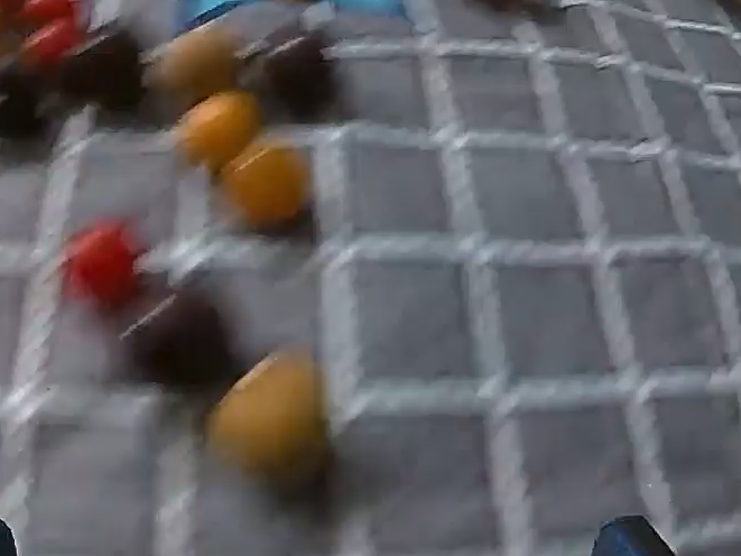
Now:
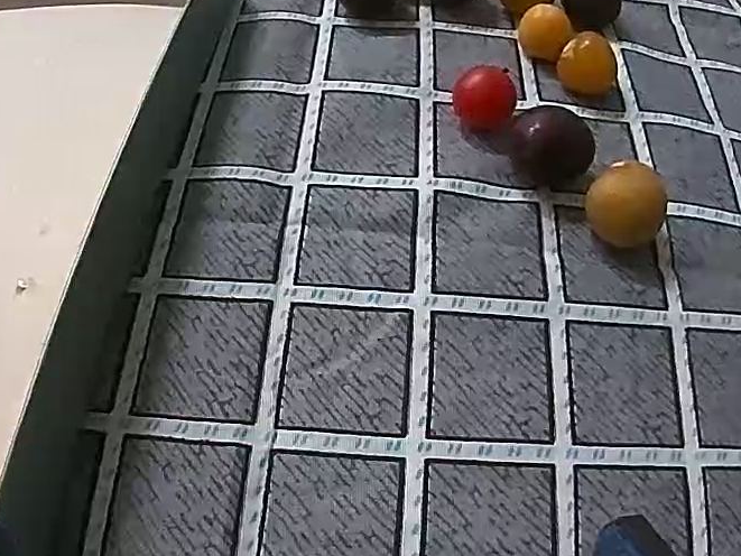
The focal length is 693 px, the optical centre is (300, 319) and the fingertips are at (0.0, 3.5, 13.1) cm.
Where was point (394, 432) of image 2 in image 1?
out of view
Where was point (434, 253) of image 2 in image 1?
[28, 501]
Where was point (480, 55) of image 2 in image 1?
[128, 185]
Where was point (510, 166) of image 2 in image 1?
[138, 360]
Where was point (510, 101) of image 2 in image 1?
[133, 268]
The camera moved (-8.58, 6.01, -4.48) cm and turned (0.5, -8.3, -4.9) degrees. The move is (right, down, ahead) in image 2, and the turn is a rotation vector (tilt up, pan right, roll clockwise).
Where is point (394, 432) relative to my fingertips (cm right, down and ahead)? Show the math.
Same point in image 1: out of view, so can't triangulate
Estimated depth: about 17.5 cm
Right of the camera = (x - centre x) * depth / focal length = (394 - 300) * 17.5 / 693 = 2.4 cm
Down from the camera = (y - centre y) * depth / focal length = (432 - 319) * 17.5 / 693 = 2.9 cm
From the fingertips = (right, down, depth) - fingertips = (2.4, 2.9, 17.5) - (0.0, 3.5, 13.1) = (2.4, -0.6, 4.4) cm
Is that point where the fingertips would close? no
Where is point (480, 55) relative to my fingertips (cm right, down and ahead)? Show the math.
Same point in image 1: (128, 185)
Lens distortion: too large to triangulate
Estimated depth: about 24.5 cm
Right of the camera: about 6.9 cm
Down from the camera: about -10.1 cm
From the fingertips = (right, down, depth) - fingertips = (6.9, -10.1, 24.5) - (0.0, 3.5, 13.1) = (6.9, -13.6, 11.4) cm
Is that point where the fingertips would close? no
